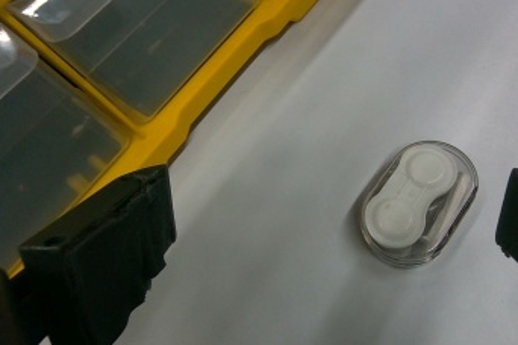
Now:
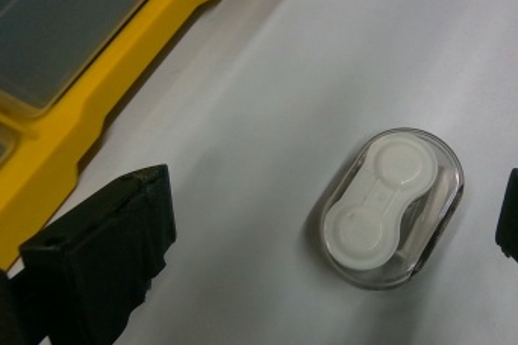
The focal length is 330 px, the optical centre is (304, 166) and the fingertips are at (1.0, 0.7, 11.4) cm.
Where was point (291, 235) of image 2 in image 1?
[336, 222]
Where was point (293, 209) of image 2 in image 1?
[338, 201]
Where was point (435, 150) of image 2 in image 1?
[455, 159]
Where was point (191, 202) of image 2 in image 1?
[255, 193]
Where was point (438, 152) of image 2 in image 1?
[458, 160]
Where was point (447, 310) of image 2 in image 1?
[463, 288]
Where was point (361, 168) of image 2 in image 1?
[395, 170]
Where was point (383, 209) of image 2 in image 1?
[413, 202]
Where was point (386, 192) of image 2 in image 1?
[415, 189]
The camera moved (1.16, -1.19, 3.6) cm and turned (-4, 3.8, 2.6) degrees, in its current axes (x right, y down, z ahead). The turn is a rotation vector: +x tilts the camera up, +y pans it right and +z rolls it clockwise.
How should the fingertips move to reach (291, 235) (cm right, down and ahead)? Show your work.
Match in image 1: (336, 222)
Lens distortion: small
Without the rotation = (336, 222) rotated by (4, -3.8, -2.6) degrees = (316, 197)
Parallax in y = 197 - 235 = -38 px
Pixels from centre = 197 - 166 = 31 px
Depth = (focal length * move down - pixels from centre * move ahead) / parallax = (330 * (-1.19) - 31 * 3.6) / (-38) = (-392.7 - 111.6) / (-38) = -504.3 / (-38) = 13.3 cm
Right of the camera = (x - centre x) * depth / focal length = (291 - 304) * 13.3 / 330 = -0.5 cm
Down from the camera = (y - centre y) * depth / focal length = (235 - 166) * 13.3 / 330 = 2.8 cm
From the fingertips = (right, down, depth) - fingertips = (-0.5, 2.8, 13.3) - (1.0, 0.7, 11.4) = (-1.5, 2.1, 1.9) cm
Between the fingers? no
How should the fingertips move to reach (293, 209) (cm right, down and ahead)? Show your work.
Match in image 1: (338, 201)
Lens distortion: small
Without the rotation = (338, 201) rotated by (4, -3.8, -2.6) degrees = (317, 177)
Parallax in y = 177 - 209 = -32 px
Pixels from centre = 177 - 166 = 11 px
Depth = (focal length * move down - pixels from centre * move ahead) / parallax = (330 * (-1.19) - 11 * 3.6) / (-32) = (-392.7 - 39.6) / (-32) = -432.3 / (-32) = 13.5 cm
Right of the camera = (x - centre x) * depth / focal length = (293 - 304) * 13.5 / 330 = -0.5 cm
Down from the camera = (y - centre y) * depth / focal length = (209 - 166) * 13.5 / 330 = 1.8 cm
From the fingertips = (right, down, depth) - fingertips = (-0.5, 1.8, 13.5) - (1.0, 0.7, 11.4) = (-1.5, 1.1, 2.1) cm
Between the fingers? no
